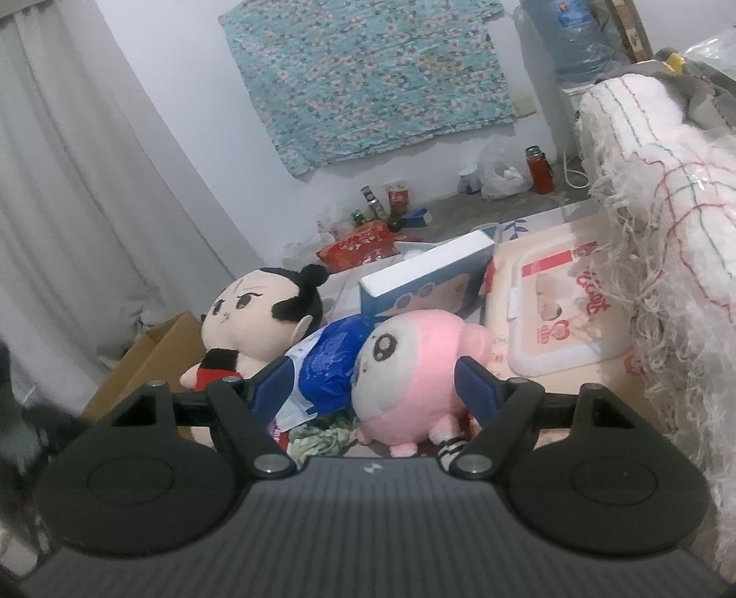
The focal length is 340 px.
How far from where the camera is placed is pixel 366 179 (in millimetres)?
1721

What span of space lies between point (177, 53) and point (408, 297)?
1.87m

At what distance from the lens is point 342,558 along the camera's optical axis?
0.121ft

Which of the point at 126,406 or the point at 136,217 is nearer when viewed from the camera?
the point at 126,406

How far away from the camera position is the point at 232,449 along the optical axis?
0.205 feet

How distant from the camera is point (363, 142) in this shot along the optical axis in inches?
59.96

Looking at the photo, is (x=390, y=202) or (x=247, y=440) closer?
(x=247, y=440)

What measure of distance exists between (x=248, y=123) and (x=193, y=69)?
452 mm

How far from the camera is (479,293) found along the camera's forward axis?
0.28 metres

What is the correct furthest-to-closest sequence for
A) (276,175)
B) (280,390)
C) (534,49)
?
(276,175) > (534,49) > (280,390)

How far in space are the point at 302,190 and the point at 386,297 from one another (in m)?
1.74

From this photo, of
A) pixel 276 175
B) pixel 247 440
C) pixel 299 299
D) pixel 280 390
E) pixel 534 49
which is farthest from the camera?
pixel 276 175

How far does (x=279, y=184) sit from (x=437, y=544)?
73.84 inches

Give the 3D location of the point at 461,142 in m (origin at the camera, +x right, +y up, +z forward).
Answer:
(0.396, 0.712, 1.472)

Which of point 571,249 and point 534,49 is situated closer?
point 571,249

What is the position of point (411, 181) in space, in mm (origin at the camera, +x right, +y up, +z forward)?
(173, 569, 1663)

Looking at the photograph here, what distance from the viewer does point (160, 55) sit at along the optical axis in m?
1.12

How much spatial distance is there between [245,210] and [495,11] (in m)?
1.52

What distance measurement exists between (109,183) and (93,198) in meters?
0.11

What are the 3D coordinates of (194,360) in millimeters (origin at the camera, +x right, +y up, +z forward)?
(-227, -84, 373)

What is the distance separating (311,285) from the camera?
380 mm

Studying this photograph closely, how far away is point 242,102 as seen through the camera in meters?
1.52

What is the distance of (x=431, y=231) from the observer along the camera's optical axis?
1.50m
